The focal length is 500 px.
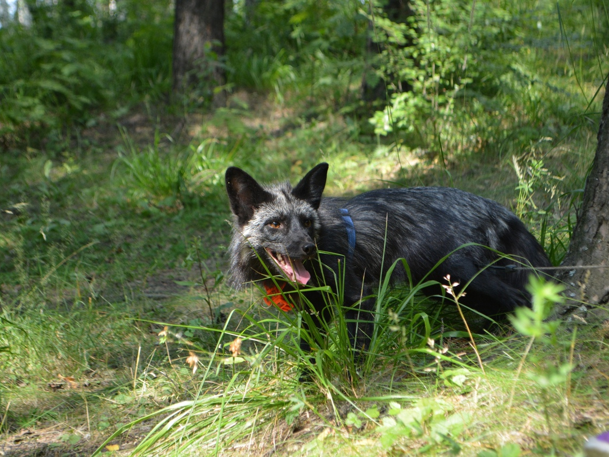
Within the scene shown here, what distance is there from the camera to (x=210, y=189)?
22.2 ft

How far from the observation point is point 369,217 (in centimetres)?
380

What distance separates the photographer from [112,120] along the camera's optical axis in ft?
29.7

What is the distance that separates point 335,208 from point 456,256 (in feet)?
3.25

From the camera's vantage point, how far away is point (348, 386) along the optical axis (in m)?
2.71

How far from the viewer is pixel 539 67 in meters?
7.95

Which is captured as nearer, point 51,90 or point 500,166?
point 500,166

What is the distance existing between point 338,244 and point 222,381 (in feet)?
4.06

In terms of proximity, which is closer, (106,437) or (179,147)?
(106,437)

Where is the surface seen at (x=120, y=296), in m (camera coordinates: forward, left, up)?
(4.75, 1.73, -0.63)

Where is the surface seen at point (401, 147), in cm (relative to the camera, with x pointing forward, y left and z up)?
(690, -134, 111)

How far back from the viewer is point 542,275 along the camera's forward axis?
3504 mm

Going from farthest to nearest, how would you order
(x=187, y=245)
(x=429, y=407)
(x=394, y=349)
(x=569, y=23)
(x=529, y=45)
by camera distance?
1. (x=569, y=23)
2. (x=529, y=45)
3. (x=187, y=245)
4. (x=394, y=349)
5. (x=429, y=407)

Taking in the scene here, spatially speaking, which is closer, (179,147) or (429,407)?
(429,407)

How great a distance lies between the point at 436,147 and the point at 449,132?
0.27 meters

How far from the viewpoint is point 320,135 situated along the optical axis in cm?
795

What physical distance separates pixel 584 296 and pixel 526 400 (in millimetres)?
1043

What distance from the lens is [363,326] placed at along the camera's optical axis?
342 cm

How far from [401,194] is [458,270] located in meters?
0.78

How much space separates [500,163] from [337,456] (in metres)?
4.66

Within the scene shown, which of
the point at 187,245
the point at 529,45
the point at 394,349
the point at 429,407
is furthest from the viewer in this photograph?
the point at 529,45

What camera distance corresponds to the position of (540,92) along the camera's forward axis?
6.70 m

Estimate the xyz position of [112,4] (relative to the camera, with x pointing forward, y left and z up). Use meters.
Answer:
(17.45, 6.63, 7.72)
